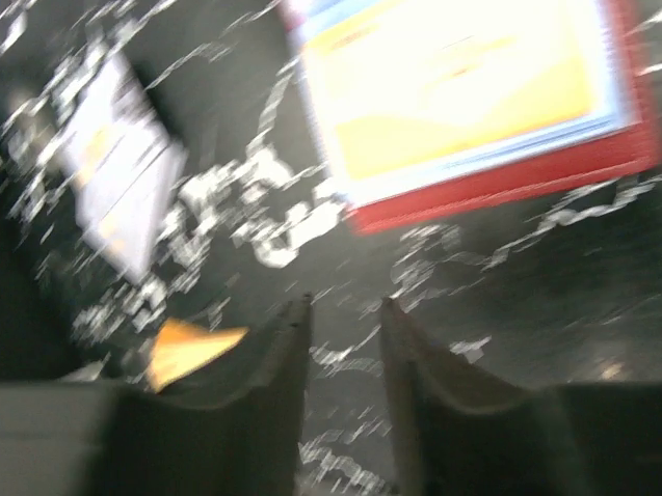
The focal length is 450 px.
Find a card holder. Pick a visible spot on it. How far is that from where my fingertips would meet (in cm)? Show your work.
Where the fingertips would meet: at (343, 304), depth ≈ 14.9 cm
Card holder: at (567, 143), depth ≈ 13.3 cm
Forward = object depth − fingertip depth = 13.3 − 14.9 = -1.6 cm
Right of the fingertips ≈ 6.7 cm
Down from the fingertips ≈ -5.0 cm
Total distance = √(forward² + right² + down²) = √((-1.6)² + 6.7² + (-5.0)²) = 8.5 cm
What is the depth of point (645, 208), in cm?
13.4
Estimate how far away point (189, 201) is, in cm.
23.6
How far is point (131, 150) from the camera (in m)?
0.236
